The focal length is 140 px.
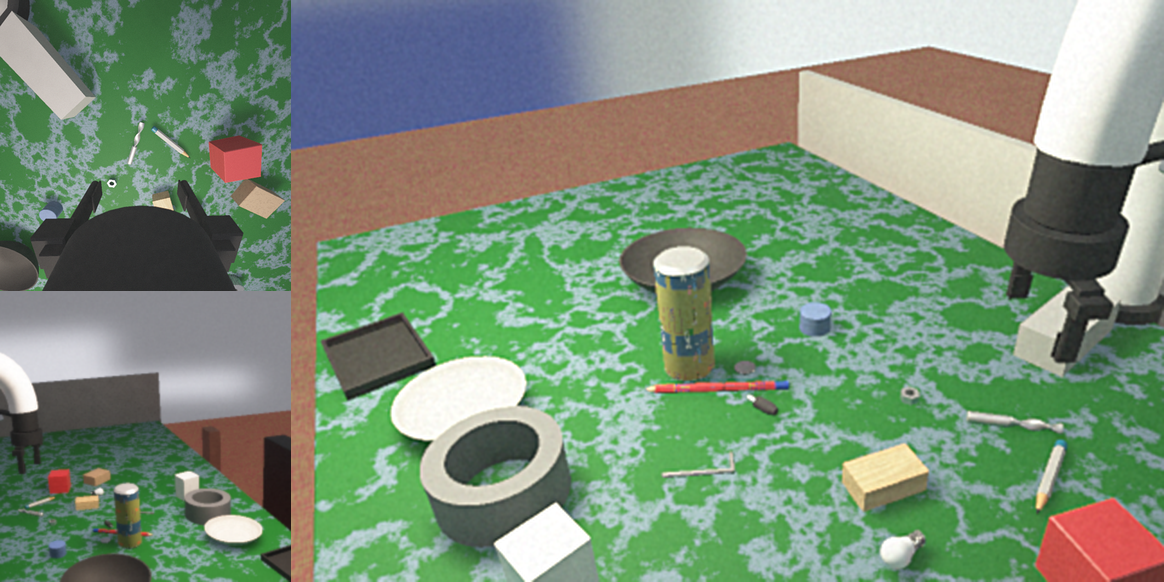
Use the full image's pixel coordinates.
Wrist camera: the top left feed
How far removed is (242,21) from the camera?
7.57 inches

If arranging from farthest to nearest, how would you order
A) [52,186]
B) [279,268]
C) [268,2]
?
1. [279,268]
2. [52,186]
3. [268,2]

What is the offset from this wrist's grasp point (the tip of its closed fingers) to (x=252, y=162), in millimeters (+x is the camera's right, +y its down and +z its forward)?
(165, -16, 65)

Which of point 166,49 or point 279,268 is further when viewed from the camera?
point 279,268

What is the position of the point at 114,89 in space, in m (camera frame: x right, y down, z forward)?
(-0.052, -0.093, 0.223)

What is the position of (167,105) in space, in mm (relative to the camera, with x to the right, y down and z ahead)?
(38, -68, 230)

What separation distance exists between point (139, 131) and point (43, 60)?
0.528 feet

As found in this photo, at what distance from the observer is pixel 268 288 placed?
1.250ft

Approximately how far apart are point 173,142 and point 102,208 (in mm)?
214

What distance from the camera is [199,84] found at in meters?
0.219

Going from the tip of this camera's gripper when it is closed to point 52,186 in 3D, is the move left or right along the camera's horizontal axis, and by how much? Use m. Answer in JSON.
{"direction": "left", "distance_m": 0.191}

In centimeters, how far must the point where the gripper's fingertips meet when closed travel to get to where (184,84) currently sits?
17.7

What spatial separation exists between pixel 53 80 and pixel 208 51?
0.748 ft

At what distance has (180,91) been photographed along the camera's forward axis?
22.3cm

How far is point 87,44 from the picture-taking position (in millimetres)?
204

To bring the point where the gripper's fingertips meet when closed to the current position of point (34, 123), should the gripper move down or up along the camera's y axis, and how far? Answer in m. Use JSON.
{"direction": "up", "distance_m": 0.082}

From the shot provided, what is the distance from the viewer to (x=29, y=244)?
0.340 meters

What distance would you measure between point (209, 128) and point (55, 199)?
34.8cm

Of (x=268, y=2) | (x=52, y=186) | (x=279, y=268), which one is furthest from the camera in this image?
(x=279, y=268)

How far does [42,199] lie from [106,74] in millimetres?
295

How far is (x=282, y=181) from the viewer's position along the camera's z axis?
27.3 cm

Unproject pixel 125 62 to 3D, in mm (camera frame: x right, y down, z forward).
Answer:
(-31, -129, 211)

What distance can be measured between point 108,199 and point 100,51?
0.897ft

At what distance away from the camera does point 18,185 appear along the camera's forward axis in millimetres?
285

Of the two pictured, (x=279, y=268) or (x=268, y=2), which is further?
(x=279, y=268)

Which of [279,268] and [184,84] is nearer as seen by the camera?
[184,84]

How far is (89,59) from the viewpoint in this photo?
0.210 meters
